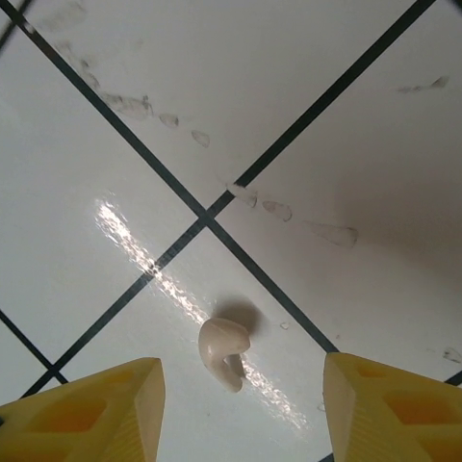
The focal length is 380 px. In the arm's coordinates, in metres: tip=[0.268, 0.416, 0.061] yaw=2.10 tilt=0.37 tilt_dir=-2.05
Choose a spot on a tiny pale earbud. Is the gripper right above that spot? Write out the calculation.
Tiny pale earbud: pixel (224, 337)
Going straight down, the gripper lands at: (267, 310)
Offset right in the image ≈ -0.014 m
Offset up in the image ≈ -0.006 m
Image right, in the arm's axes = (cos(yaw), sin(yaw)) = (cos(2.10), sin(2.10)) = (-0.505, 0.863)
Image up, in the arm's axes = (-sin(yaw), cos(yaw)) = (-0.863, -0.505)
Move = offset right * image right + offset up * image up = -0.014 * (-0.505, 0.863) + (-0.006) * (-0.863, -0.505) = (0.012, -0.009) m
Goal = tip + move = (0.268, 0.416) + (0.012, -0.009) = (0.280, 0.407) m
Length of the move = sqrt(0.012^2 + (-0.009)^2) = 0.015 m
Lined up (within 0.02 m)? 0.015 < 0.02, so yes
